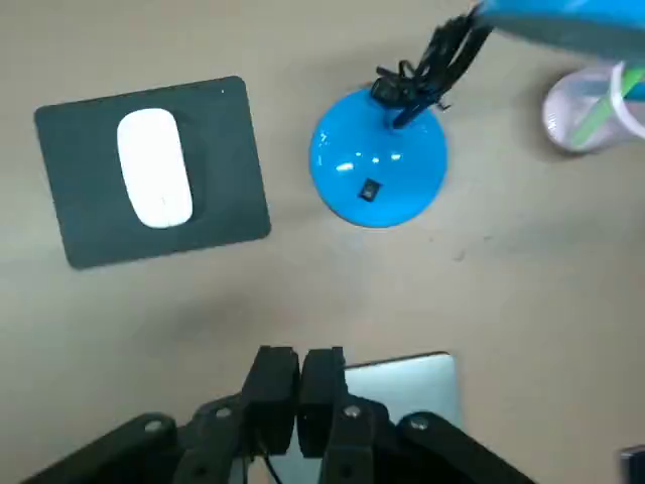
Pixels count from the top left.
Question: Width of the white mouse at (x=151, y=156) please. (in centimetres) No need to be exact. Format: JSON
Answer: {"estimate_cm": 6}

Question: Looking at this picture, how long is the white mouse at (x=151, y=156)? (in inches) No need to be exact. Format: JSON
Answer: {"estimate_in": 4}

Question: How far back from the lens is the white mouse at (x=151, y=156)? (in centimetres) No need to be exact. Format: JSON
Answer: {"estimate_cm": 36}

